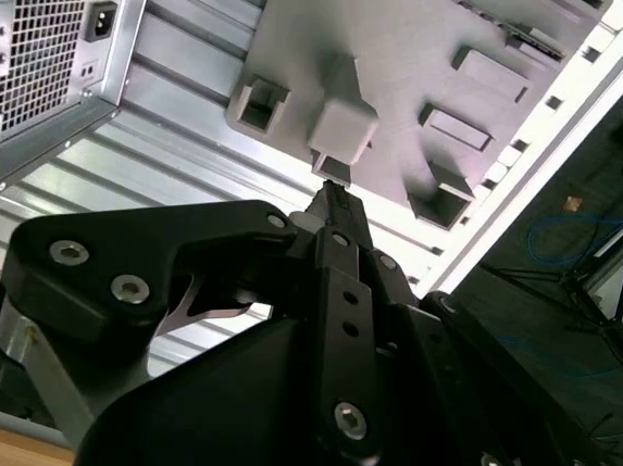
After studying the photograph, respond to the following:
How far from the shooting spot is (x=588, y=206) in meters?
1.275

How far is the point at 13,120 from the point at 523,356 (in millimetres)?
1742

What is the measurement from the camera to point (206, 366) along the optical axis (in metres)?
0.070

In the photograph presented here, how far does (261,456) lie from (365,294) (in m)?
0.047

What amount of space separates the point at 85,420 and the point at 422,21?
323 millimetres

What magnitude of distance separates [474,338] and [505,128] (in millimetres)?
283

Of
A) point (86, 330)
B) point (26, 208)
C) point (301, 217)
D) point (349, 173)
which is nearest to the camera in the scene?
point (86, 330)

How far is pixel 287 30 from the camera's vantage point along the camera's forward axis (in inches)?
12.42

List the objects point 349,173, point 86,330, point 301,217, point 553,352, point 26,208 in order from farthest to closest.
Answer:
point 553,352 → point 26,208 → point 349,173 → point 301,217 → point 86,330

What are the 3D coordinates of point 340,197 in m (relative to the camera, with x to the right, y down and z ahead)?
(0.011, -0.013, 0.157)

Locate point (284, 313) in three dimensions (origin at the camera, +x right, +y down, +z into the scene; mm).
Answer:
(-7, 21, 113)

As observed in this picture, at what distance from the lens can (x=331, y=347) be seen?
78 millimetres

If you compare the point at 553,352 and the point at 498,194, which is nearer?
the point at 498,194

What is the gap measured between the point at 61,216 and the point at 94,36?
0.254 m

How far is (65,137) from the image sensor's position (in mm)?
277

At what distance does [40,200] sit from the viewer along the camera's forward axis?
402 millimetres

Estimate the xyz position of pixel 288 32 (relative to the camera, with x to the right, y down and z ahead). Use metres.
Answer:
(-0.017, -0.147, 0.315)

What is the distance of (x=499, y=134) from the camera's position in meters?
0.348

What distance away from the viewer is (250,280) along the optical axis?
0.112 meters

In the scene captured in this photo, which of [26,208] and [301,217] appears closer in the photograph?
[301,217]

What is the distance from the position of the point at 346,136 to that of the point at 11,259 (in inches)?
6.46

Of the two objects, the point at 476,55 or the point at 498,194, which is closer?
the point at 476,55

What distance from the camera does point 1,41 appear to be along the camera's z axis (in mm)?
176
